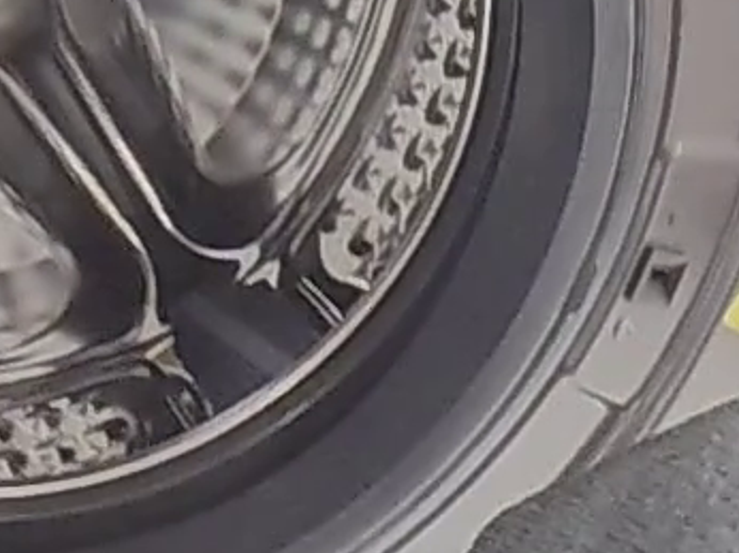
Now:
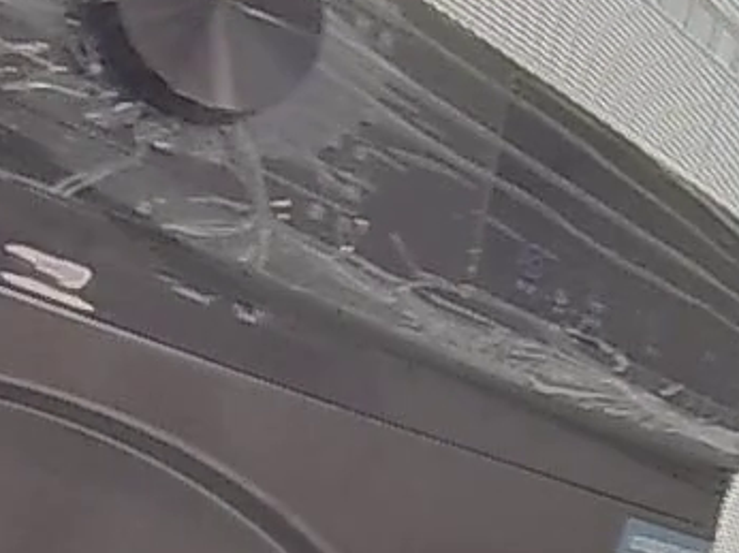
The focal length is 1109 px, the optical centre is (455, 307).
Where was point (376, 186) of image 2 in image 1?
out of view
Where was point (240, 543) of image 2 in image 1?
out of view
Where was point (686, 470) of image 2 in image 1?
out of view
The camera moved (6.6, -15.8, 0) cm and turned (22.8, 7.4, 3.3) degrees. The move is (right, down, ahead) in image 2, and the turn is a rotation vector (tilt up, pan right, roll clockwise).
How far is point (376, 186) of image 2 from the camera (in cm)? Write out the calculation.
In image 1: out of view, so can't triangulate
Depth ≈ 30.4 cm
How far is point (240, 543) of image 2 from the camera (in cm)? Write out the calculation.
In image 1: out of view, so can't triangulate
Depth ≈ 30.3 cm
